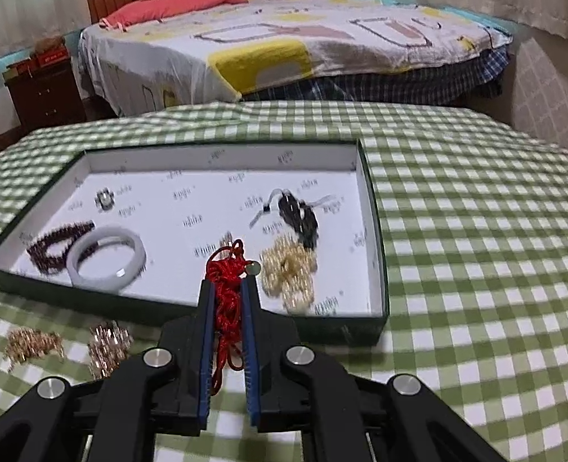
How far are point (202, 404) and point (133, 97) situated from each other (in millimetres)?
1187

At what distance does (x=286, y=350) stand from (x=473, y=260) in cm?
23.2

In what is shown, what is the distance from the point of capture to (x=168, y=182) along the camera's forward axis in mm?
355

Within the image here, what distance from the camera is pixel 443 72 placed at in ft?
3.125

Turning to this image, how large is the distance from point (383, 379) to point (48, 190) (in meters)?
0.364

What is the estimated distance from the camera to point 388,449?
0.063 meters

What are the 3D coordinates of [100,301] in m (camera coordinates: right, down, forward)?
(-0.120, 0.050, 0.204)

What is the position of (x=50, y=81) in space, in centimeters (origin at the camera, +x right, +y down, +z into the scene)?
(-142.3, -92.5, 163.0)

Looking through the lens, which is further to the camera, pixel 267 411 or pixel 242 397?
pixel 242 397

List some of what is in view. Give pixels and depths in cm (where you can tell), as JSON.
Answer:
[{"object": "black bead string", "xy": [299, 217]}, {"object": "white bangle", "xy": [107, 262]}, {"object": "shallow green tray", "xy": [226, 158], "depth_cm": 36.0}, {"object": "red cord", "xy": [228, 298]}]

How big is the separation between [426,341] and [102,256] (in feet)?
0.868

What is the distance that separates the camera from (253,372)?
7.9 centimetres

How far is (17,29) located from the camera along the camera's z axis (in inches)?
58.13

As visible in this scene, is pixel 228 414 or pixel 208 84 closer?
pixel 228 414

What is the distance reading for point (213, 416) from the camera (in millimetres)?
173

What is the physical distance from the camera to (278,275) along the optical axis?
0.235 metres

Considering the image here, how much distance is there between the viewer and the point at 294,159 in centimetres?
35.5
